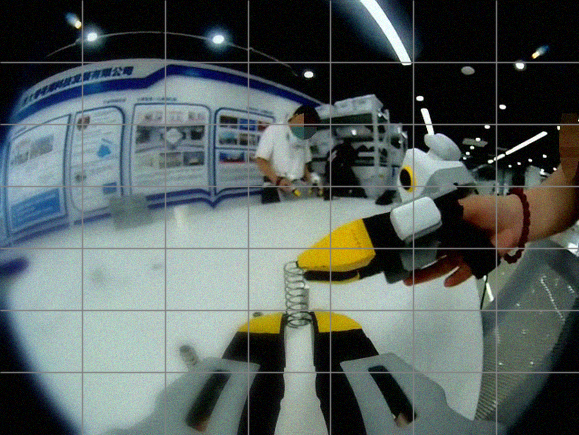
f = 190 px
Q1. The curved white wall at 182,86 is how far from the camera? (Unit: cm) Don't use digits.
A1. One hundred fifty-three centimetres

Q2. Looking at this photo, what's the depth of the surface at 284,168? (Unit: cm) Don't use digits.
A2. One hundred fifty-two centimetres

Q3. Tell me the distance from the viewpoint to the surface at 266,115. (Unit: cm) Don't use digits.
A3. Two hundred fifty centimetres

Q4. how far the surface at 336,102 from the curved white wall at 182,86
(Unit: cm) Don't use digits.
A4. Two hundred six centimetres

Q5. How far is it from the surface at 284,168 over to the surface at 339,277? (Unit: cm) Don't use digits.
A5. One hundred forty-five centimetres

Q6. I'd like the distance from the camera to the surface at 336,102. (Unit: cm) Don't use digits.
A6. Two hundred thirty centimetres

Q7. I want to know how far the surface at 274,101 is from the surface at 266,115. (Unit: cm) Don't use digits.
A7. Thirty-two centimetres

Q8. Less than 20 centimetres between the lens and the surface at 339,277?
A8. Yes

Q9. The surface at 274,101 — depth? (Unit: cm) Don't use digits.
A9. Two hundred fifty-four centimetres

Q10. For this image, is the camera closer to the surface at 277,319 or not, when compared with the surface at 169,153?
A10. Yes

